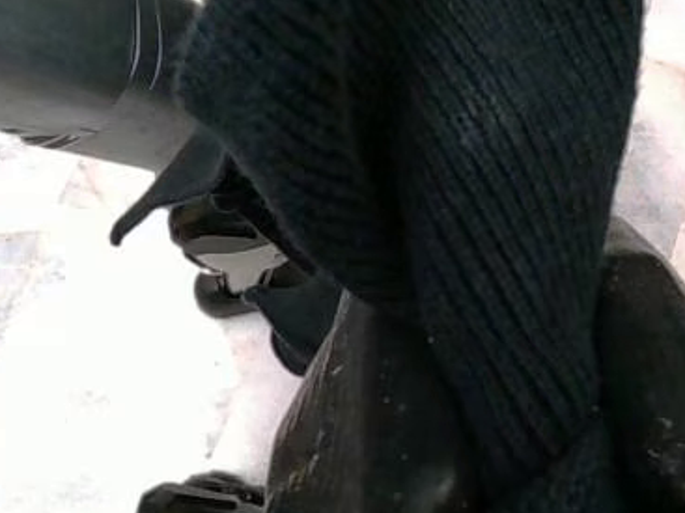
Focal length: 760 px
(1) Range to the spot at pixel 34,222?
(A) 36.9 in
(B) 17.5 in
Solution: A
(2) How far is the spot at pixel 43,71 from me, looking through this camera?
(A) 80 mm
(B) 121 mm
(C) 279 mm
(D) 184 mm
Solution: C
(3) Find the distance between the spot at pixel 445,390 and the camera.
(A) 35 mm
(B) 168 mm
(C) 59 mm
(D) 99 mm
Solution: C
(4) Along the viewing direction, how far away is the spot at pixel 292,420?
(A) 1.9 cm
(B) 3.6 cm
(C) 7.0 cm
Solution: C
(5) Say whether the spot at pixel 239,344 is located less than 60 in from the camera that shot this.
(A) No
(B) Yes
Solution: B
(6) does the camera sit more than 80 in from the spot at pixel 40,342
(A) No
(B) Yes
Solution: A
